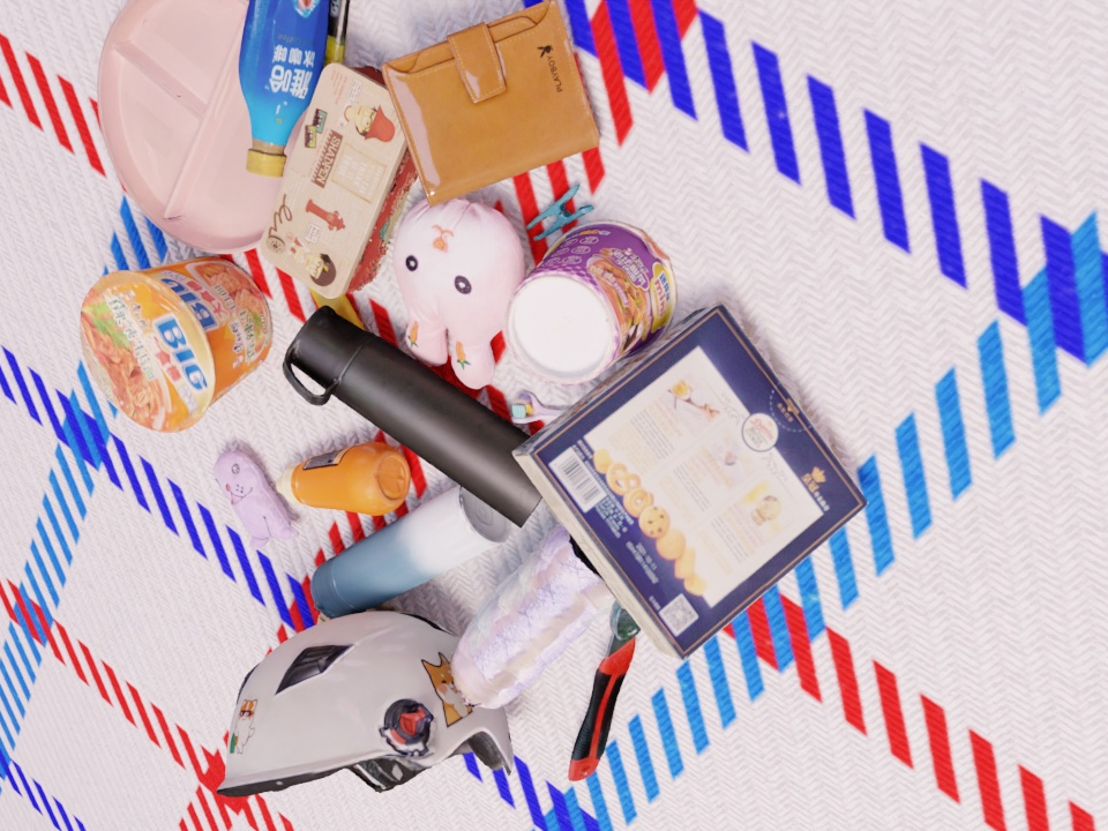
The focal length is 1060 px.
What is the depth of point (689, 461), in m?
0.723
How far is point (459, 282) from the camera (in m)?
0.816
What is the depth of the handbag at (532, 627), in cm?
86.1
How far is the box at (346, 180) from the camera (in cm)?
84.1
